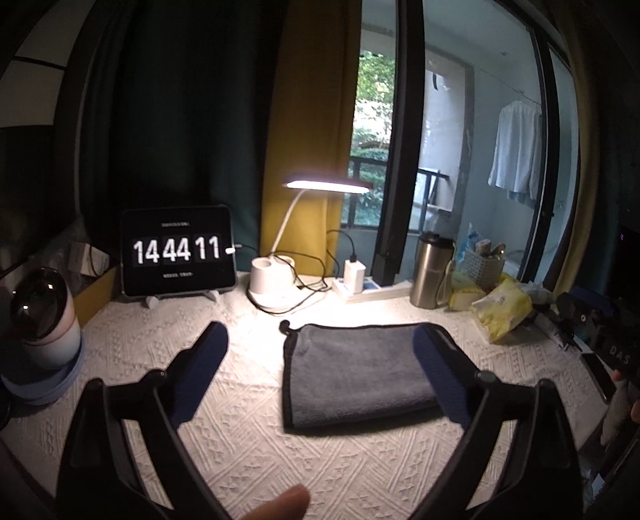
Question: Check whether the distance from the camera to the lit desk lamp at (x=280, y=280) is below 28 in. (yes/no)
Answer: Yes.

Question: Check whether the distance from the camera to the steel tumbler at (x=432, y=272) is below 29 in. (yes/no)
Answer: Yes.

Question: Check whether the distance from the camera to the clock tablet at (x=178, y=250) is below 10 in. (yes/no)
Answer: No.

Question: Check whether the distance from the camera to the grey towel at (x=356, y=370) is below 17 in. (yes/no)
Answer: Yes.

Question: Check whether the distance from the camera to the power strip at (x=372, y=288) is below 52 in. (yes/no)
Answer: Yes.

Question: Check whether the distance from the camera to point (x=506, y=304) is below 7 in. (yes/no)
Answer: No.

